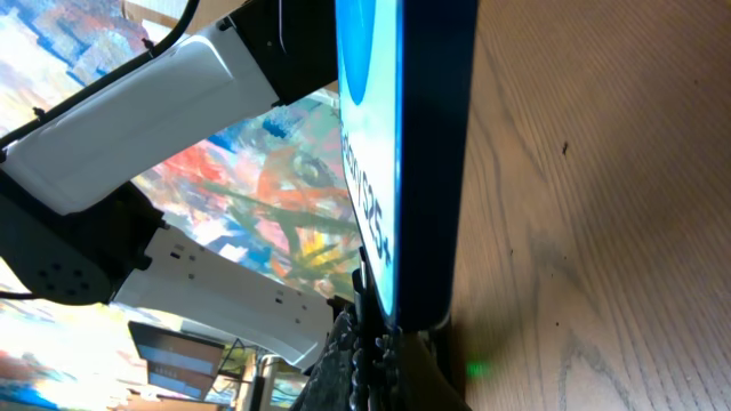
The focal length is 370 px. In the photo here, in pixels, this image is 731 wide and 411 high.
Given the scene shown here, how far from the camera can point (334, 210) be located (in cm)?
113.6

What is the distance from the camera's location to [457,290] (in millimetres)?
471

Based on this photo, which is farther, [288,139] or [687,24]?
[288,139]

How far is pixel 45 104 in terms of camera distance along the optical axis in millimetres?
887

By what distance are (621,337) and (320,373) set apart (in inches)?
11.34

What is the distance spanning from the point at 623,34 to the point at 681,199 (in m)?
0.178

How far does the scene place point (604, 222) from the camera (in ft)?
1.000

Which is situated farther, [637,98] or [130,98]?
[637,98]

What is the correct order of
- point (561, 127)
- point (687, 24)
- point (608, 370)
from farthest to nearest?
point (561, 127), point (687, 24), point (608, 370)

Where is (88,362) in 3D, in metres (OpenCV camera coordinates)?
(-1.614, 0.938, 2.165)

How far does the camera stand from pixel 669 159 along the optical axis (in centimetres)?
27.0

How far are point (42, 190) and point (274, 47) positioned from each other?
18.2cm

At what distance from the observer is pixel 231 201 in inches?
44.34

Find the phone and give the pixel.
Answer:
[428,150]

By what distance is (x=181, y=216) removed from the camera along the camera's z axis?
46.93 inches

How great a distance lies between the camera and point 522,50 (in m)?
0.486

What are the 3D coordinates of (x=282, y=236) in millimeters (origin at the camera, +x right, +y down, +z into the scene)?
(-268, 112, 1252)

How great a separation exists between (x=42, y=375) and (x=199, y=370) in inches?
52.37
